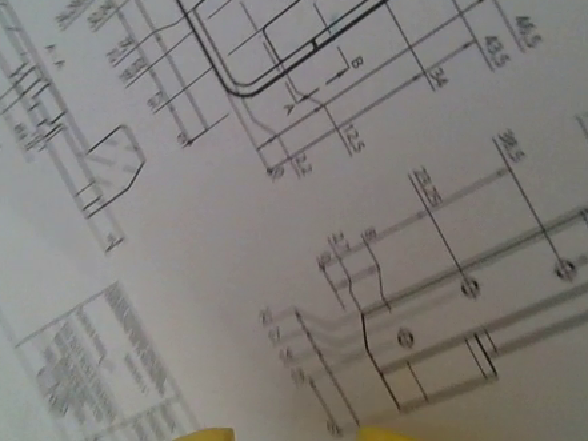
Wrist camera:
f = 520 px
(1) How far is the top drawing near [323, 36] to the surface at [223, 128]? Tell me briefly.
Solution: Roughly 0.025 meters in a straight line.
(2) How much distance separates the camera from the surface at [156, 432]? Tell me briefly.
Solution: 0.118 meters from the camera.
(3) What's the z-distance of the top drawing near [323, 36] from the camera? Tell me briefly.
Solution: 0.091 meters.
(4) distance from camera to the surface at [407, 119]? Tell me briefly.
Solution: The depth is 0.088 meters.
